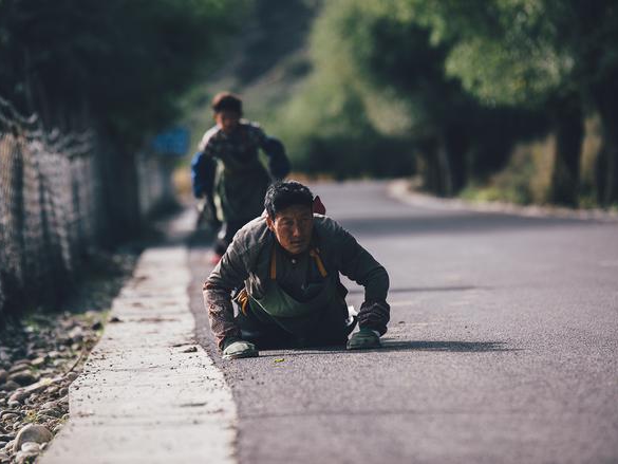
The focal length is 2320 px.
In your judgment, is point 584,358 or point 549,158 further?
point 549,158

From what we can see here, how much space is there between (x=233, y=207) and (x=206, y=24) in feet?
91.1

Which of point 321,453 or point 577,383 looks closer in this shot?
point 321,453

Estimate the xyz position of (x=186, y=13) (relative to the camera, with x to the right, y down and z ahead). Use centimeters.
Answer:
(-240, -428, 4531)

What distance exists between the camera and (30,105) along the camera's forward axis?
2988 cm

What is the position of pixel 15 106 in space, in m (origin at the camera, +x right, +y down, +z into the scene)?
(-4.05, -1.73, 31.88)

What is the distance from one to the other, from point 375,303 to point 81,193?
811 inches

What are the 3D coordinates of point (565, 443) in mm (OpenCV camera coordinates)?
(966, 795, 8713)

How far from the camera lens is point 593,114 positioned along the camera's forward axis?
187ft

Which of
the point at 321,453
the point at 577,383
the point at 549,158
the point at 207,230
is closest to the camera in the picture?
the point at 321,453

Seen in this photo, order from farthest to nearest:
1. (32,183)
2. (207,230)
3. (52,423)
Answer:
(207,230)
(32,183)
(52,423)

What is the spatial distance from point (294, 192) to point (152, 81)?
29568mm

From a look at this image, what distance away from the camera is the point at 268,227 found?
44.4 ft

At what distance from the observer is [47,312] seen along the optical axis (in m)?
23.5

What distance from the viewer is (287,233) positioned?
13.2 m

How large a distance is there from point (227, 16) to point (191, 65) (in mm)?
1313

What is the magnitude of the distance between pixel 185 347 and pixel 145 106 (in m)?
30.6

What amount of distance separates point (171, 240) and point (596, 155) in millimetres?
12500

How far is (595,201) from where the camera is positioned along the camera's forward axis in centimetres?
5092

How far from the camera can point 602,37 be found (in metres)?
42.3

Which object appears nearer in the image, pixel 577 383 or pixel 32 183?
pixel 577 383

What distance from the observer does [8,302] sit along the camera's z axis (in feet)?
69.1

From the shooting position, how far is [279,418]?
9929 mm
